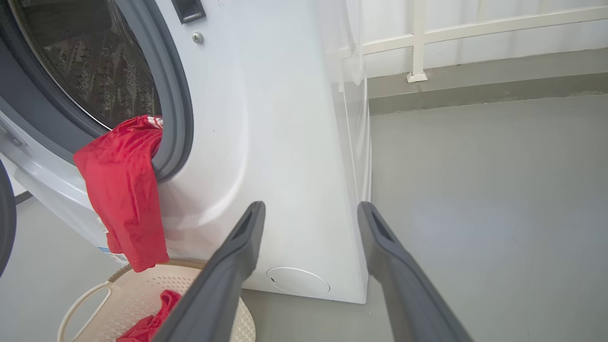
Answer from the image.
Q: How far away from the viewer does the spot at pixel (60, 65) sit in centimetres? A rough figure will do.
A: 36
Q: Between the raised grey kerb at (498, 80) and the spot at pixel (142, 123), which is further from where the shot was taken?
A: raised grey kerb at (498, 80)
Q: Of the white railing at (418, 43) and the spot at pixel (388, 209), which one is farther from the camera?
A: white railing at (418, 43)
